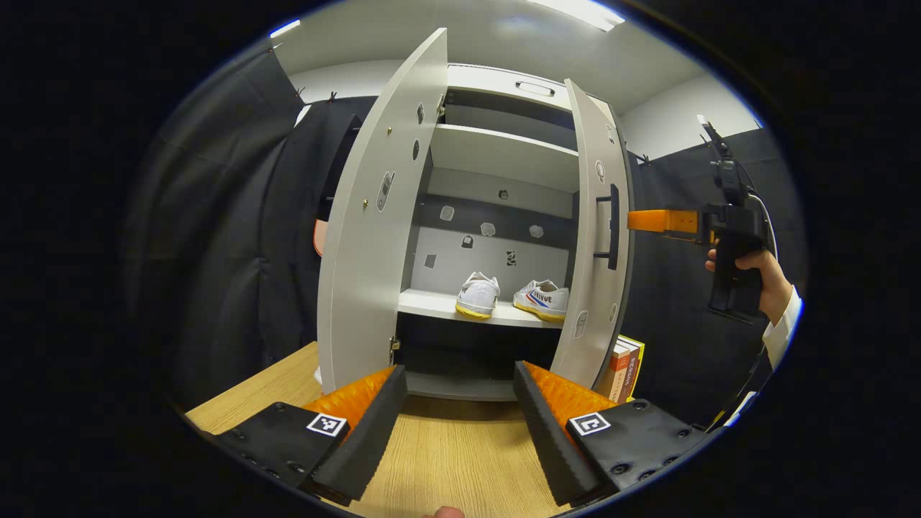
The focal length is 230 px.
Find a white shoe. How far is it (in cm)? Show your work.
Position in the image: (478, 296)
Edge pixels: (461, 289), (495, 301)
Span in pixels = sqrt((495 - 461)^2 + (301 - 289)^2) = 36 px
Actual span ≈ 6.8 cm
Depth = focal length * actual span / span in pixels = 230 * 6.8 / 36 = 43.4 cm
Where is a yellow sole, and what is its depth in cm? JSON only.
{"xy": [557, 319], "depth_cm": 43.7}
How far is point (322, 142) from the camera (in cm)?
82.7
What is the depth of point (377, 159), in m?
0.207
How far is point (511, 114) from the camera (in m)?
0.557
